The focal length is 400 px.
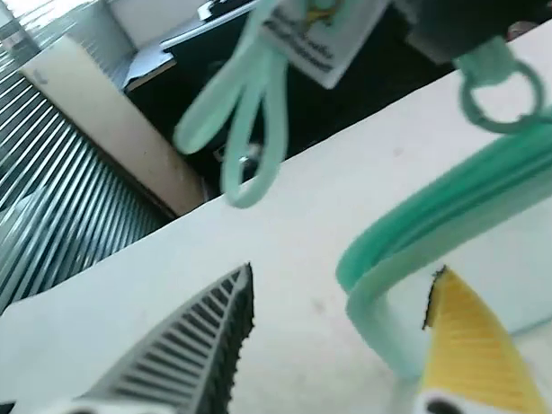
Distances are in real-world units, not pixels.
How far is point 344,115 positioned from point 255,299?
1.564 ft

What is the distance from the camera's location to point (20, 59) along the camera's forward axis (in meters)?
0.955

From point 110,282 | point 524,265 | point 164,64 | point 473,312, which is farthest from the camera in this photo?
point 164,64

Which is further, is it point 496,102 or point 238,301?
point 496,102

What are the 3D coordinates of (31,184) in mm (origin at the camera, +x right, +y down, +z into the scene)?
(-494, -45, 825)

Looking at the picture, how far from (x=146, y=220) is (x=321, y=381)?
0.957m

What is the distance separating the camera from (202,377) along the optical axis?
0.087 metres

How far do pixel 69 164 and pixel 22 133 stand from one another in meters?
0.122

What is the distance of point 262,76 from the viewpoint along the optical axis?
0.443ft

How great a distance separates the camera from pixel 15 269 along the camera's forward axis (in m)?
0.709

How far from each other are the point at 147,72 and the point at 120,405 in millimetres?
1520

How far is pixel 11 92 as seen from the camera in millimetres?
890

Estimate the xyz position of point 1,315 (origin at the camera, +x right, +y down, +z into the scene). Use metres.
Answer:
(-0.430, 0.170, 0.638)

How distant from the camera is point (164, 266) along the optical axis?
1.737 feet

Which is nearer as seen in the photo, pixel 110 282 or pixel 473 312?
pixel 473 312

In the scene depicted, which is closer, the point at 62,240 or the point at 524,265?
the point at 524,265

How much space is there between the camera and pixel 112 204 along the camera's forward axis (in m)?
1.058

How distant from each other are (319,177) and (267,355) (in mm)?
239

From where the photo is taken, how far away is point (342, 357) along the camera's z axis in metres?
0.318

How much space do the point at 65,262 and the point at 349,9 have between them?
835 mm

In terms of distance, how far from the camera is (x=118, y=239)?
3.314 feet

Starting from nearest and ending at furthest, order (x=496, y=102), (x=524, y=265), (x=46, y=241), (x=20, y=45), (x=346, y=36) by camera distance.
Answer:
(x=346, y=36), (x=524, y=265), (x=496, y=102), (x=46, y=241), (x=20, y=45)

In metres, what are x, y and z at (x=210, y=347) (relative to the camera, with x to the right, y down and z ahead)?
(-0.015, 0.033, 0.095)
